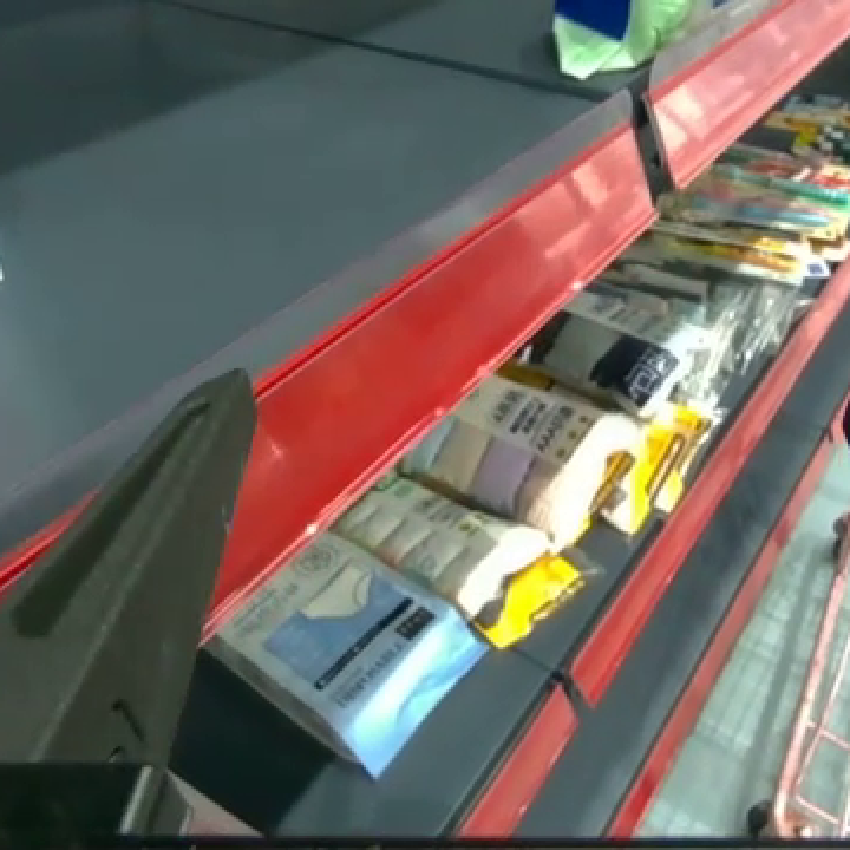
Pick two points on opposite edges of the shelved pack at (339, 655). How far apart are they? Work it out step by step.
Actual size ≈ 12.4 cm
Edge pixels: (289, 717), (403, 578)
Apparent size = sqrt((403 - 289)^2 + (717 - 578)^2) = 180 px
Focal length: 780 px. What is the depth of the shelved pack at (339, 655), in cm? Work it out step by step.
Depth = focal length * actual size / apparent size = 780 * 12.4 / 180 = 53.7 cm
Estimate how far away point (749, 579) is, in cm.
109.7
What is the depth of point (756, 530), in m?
1.133
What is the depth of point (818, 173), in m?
1.109
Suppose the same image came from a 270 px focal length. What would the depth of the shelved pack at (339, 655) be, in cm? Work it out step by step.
Depth = focal length * actual size / apparent size = 270 * 12.4 / 180 = 18.6 cm
